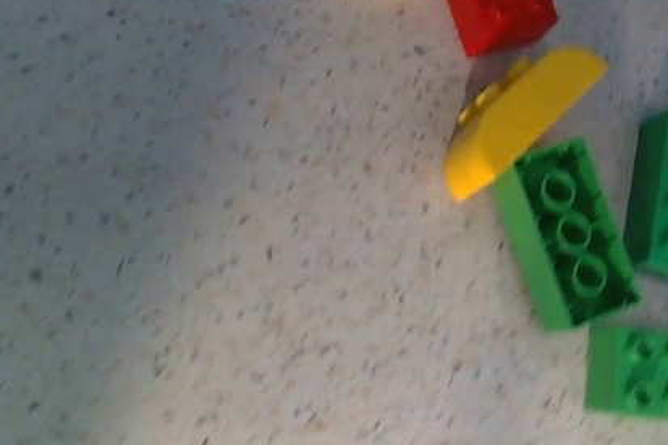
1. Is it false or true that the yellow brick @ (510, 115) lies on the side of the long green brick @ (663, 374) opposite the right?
true
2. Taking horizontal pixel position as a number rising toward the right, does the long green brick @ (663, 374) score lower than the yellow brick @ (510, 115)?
no
